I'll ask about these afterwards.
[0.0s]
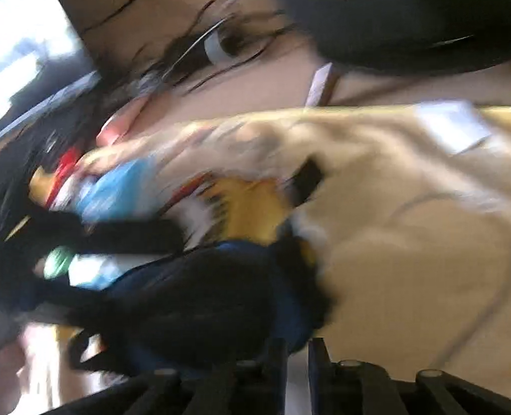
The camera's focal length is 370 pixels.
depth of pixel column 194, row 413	6.5 centimeters.
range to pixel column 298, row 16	23.4 centimeters.
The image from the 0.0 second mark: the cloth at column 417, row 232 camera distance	20.9 centimeters.
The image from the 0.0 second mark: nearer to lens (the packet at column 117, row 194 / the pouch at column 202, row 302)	The pouch.
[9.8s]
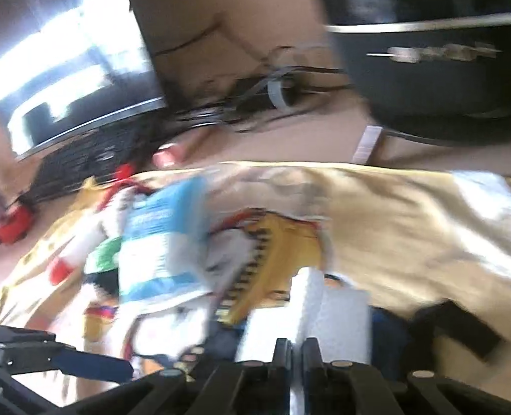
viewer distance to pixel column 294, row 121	48.6 centimeters.
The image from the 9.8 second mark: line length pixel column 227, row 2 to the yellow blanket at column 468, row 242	48.0 centimeters.
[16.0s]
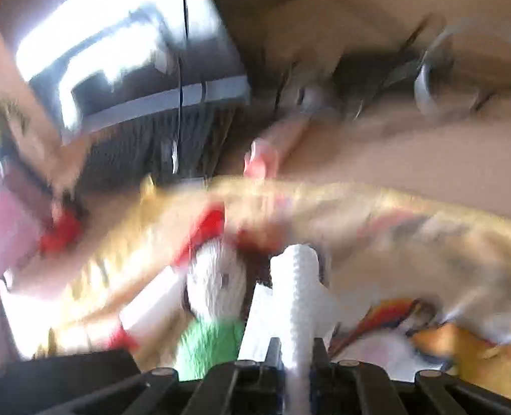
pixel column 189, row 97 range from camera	41.5 centimeters.
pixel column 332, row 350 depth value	22.0 centimeters.
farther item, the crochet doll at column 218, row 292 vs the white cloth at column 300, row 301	The crochet doll.
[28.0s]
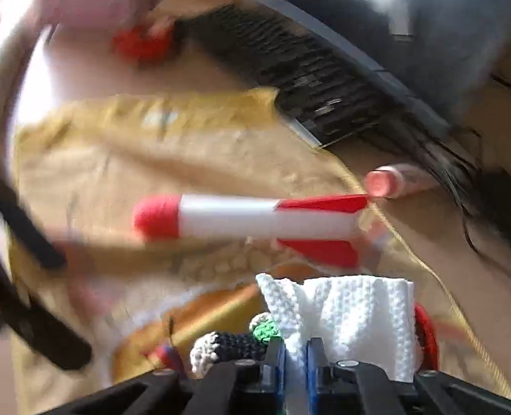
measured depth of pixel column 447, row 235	34.0 centimeters.
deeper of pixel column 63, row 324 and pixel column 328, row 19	Pixel column 328, row 19.
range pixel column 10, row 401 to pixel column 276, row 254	21.2 centimeters.
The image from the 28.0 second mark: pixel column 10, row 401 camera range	16.2 centimeters.
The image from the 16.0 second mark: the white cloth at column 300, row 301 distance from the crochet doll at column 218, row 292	11.0 centimeters.
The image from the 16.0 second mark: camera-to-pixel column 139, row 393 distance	7.2 centimeters.
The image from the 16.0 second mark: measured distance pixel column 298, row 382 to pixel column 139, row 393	4.5 centimeters.
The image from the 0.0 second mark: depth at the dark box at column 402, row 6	18.0 centimeters.
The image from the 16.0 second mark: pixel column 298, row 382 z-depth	9.5 centimeters.
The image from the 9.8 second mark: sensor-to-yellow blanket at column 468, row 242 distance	22.8 centimeters.
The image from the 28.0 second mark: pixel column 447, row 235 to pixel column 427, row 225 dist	2.3 centimeters.
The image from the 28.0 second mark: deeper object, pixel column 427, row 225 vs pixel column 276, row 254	Pixel column 427, row 225.
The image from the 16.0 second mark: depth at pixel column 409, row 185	28.8 centimeters.
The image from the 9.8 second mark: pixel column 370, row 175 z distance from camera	32.5 centimeters.
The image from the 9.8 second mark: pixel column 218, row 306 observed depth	27.3 centimeters.
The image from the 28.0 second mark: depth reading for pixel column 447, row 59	29.4 centimeters.
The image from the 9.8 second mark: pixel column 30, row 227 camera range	64.5 centimeters.
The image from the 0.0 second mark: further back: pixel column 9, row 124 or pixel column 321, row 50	Pixel column 9, row 124.
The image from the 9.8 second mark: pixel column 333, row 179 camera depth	34.4 centimeters.
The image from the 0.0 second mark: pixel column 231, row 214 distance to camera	28.9 centimeters.
